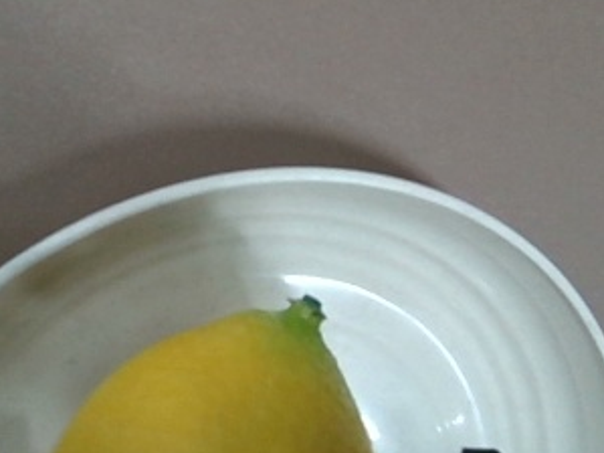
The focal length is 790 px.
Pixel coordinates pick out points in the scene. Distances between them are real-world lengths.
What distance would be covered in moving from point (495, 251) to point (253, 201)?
2.31 inches

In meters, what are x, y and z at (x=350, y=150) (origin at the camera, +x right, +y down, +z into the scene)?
(0.012, -0.019, 0.191)

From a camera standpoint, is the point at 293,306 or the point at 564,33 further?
the point at 564,33

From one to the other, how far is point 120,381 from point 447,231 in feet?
0.262

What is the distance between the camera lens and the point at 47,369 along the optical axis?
167 mm

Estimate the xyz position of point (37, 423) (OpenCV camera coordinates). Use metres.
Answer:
(-0.057, 0.042, 0.168)

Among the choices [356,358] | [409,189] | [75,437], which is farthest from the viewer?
[356,358]

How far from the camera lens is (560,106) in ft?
0.684

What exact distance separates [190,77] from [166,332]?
5.7 cm

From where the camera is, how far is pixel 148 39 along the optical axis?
169 mm

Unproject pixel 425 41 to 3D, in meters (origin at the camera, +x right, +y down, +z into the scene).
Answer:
(0.030, -0.046, 0.192)

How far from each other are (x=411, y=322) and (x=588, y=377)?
1.86 inches

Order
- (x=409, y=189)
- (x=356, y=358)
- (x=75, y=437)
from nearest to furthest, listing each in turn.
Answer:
(x=75, y=437)
(x=409, y=189)
(x=356, y=358)

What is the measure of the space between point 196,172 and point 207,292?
27 millimetres

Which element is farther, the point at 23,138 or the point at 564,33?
the point at 564,33

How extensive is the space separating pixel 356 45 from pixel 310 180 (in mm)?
40

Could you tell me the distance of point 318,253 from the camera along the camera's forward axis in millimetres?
181

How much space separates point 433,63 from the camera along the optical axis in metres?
0.194

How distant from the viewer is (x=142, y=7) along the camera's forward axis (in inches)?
6.60

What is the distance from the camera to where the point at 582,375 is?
199mm

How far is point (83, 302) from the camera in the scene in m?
0.166

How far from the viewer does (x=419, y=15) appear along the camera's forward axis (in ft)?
0.623
